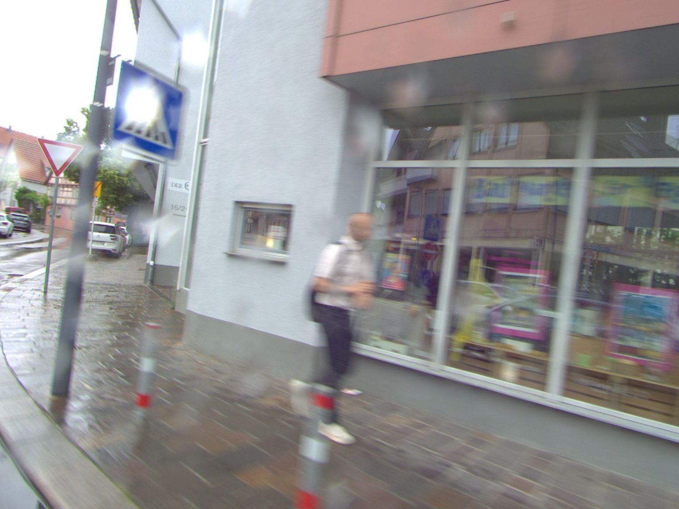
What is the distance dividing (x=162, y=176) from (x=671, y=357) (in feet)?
40.2

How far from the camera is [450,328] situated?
471 centimetres

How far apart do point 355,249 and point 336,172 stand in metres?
1.54

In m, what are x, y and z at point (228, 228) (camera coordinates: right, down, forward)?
(-1.50, -0.34, 5.73)

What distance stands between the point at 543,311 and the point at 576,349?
0.55 m

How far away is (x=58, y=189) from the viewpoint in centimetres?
5615

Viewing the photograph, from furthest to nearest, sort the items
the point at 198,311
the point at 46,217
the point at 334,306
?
the point at 46,217
the point at 198,311
the point at 334,306

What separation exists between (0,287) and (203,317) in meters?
6.21

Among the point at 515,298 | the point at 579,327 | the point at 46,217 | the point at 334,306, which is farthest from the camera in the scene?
the point at 46,217

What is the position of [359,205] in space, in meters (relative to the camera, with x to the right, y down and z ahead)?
(0.25, -0.57, 5.11)

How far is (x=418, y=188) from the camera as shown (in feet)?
28.3

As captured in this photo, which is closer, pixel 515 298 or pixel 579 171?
pixel 579 171

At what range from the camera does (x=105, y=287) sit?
36.4 ft

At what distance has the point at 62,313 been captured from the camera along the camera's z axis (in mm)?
7336

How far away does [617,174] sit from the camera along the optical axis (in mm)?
3580

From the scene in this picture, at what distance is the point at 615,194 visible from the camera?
3.70 meters

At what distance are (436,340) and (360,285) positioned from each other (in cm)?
138

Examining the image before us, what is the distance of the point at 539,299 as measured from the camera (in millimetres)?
4271

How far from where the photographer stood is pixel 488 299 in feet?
14.7

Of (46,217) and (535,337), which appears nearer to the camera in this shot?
(535,337)

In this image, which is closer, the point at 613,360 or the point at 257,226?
the point at 613,360

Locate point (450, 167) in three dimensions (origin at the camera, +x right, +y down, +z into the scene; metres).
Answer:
(1.21, -0.91, 4.55)

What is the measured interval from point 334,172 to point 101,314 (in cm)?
533
